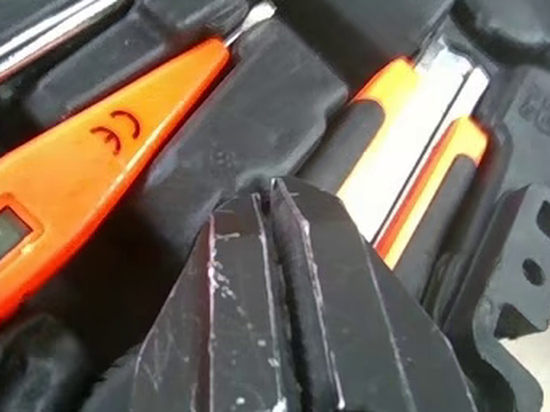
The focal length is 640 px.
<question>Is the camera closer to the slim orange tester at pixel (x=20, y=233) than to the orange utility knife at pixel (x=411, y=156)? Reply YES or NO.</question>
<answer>YES.</answer>
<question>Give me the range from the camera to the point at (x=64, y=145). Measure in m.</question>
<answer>Looks like 0.093 m.</answer>
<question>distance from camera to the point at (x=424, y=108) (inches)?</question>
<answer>I'd say 5.2 in.</answer>
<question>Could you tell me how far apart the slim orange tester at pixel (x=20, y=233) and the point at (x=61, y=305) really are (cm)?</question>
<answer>Just about 1.4 cm.</answer>
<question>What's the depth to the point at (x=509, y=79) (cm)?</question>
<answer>Its depth is about 15.2 cm.</answer>
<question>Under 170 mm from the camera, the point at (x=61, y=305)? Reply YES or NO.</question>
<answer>YES.</answer>
